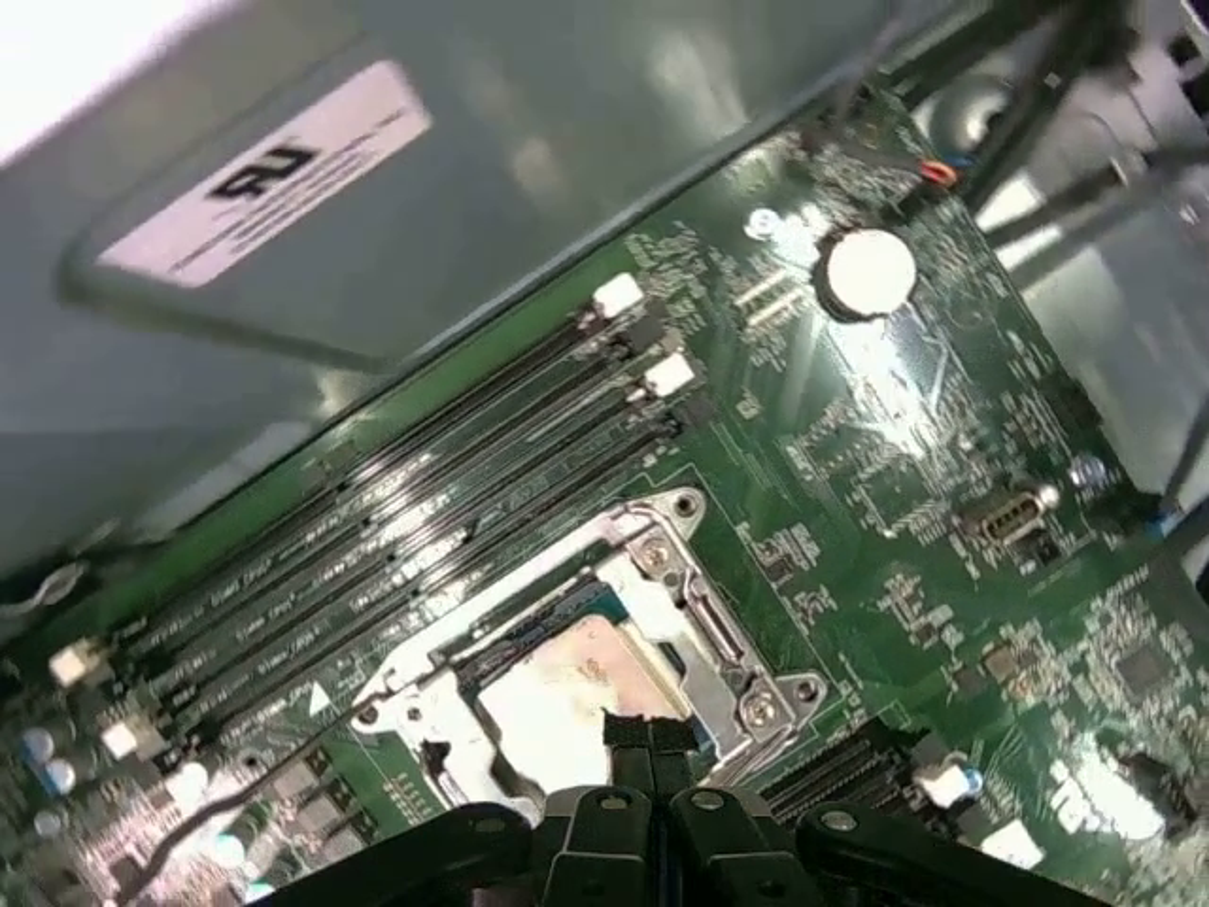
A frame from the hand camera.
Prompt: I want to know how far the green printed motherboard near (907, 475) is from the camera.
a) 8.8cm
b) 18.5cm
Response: b)

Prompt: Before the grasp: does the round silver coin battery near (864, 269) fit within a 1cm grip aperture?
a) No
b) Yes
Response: a)

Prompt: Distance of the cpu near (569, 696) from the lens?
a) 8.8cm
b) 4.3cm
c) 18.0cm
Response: c)

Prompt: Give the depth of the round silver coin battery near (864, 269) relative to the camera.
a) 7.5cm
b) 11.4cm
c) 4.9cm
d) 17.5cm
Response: d)

